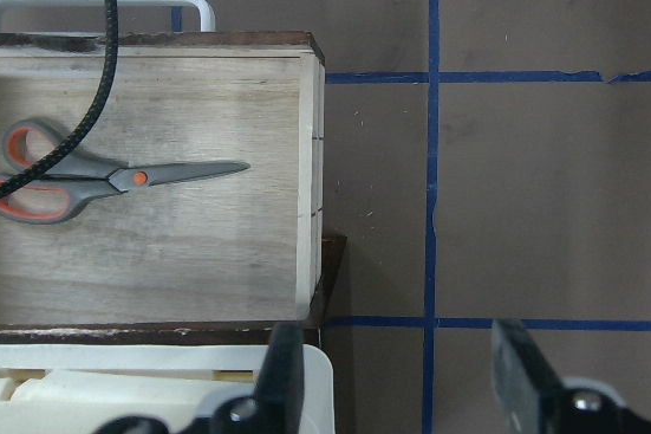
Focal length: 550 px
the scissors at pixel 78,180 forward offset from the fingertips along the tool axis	255 millimeters
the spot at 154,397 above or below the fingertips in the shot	below
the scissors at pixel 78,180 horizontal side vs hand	left
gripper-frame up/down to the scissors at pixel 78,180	up: 11 millimeters
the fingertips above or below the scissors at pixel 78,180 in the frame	below
